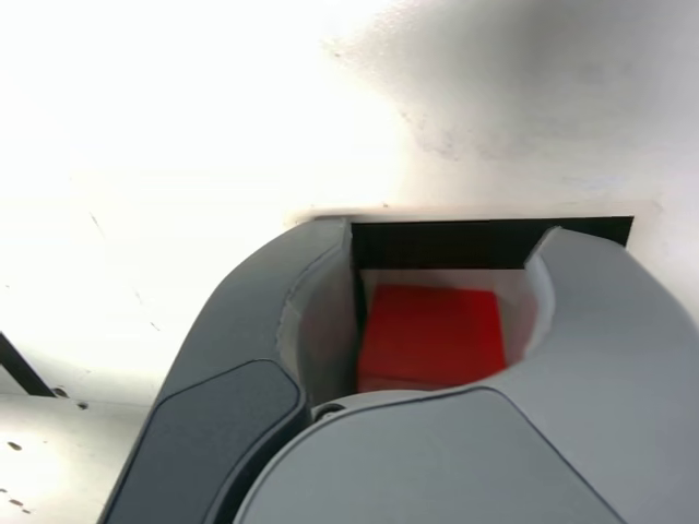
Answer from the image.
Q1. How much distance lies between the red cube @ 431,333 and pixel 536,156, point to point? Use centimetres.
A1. I get 5.7 cm.

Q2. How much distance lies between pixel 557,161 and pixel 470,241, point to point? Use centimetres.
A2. I get 3.3 cm.

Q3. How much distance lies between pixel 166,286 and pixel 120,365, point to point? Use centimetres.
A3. I get 6.9 cm.

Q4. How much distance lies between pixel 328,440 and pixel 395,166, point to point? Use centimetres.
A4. I get 8.4 cm.

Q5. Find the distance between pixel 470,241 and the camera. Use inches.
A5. About 5.2 in.

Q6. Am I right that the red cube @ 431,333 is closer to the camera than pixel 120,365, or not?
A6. Yes

